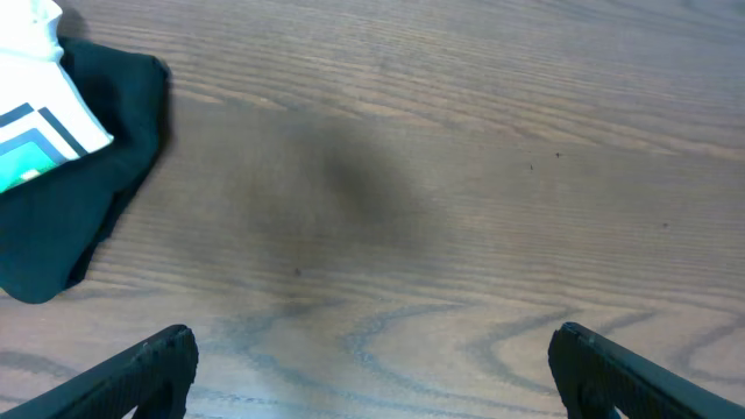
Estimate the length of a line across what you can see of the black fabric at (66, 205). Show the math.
Real size ≈ 21.4 cm
Edges: (28, 302), (126, 53)
Size in the image = √((126 − 28)² + (302 − 53)²) = 268 px
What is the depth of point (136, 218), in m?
0.31
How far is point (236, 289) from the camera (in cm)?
30.7
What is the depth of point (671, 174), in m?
0.42
